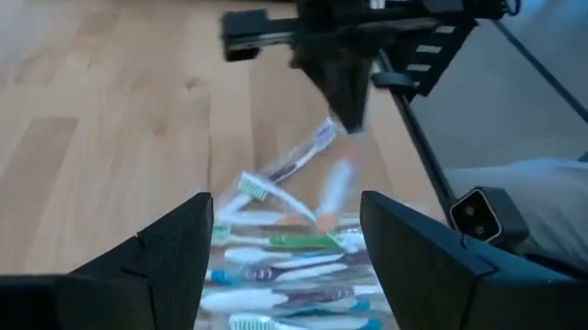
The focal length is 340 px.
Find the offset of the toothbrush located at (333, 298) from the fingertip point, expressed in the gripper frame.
4.7 cm right, then 13.3 cm down, then 9.5 cm forward
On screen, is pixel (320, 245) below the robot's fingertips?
yes
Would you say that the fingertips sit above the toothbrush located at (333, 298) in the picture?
yes
